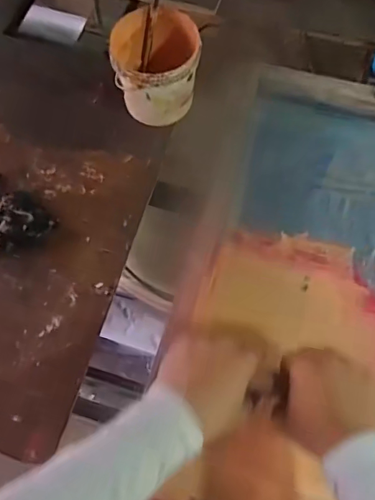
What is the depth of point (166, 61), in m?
0.63
